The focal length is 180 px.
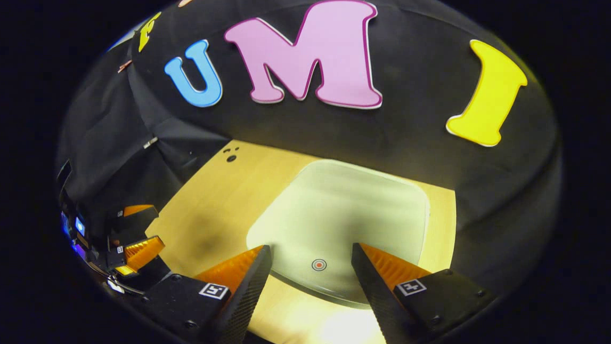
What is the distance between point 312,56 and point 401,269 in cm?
39.2

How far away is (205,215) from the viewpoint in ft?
1.849

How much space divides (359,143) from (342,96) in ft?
0.613

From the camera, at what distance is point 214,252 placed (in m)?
0.443

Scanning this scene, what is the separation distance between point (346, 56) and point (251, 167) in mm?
625

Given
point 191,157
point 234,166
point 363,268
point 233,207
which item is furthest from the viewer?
point 191,157

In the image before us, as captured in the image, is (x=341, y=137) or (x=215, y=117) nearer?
(x=341, y=137)

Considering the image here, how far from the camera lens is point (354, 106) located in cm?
34.8

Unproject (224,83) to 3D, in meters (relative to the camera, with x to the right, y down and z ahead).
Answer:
(-0.252, -0.314, 0.427)

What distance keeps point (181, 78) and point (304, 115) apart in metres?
0.531

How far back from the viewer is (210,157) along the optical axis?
994 mm

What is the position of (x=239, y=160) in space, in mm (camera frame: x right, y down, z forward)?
(-318, -62, 788)

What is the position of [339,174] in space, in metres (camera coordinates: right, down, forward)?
(0.049, 0.003, 0.251)

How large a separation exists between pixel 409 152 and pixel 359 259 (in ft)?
1.314

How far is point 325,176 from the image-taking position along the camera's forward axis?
25.1cm

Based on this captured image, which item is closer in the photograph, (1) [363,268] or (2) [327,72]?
(1) [363,268]

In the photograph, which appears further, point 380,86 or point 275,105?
point 275,105

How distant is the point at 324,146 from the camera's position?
585 mm

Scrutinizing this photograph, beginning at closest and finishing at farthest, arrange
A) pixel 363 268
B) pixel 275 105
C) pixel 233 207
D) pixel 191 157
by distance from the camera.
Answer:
1. pixel 363 268
2. pixel 275 105
3. pixel 233 207
4. pixel 191 157

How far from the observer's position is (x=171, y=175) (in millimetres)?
885

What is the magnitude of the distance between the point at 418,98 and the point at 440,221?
42.8 centimetres

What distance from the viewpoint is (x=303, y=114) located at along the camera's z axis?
45.8cm

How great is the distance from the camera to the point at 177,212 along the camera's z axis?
1.931 feet
